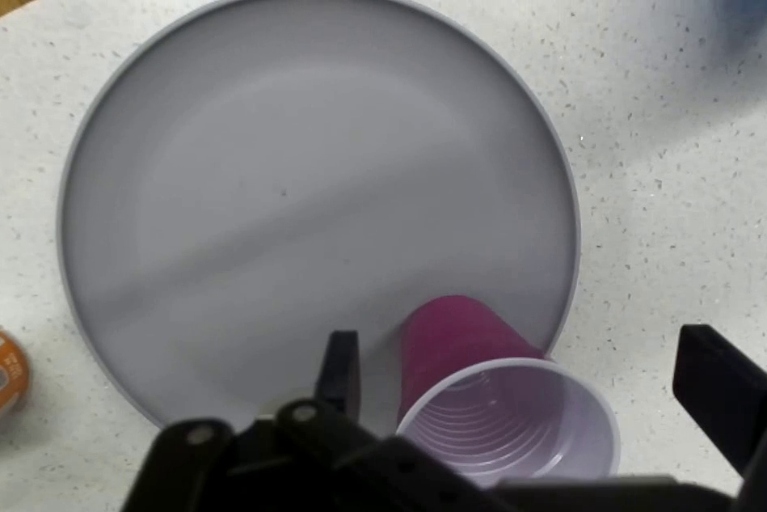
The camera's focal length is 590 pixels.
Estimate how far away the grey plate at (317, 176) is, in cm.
29.7
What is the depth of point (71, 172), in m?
0.279
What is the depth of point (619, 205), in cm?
32.3
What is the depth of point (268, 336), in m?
0.324
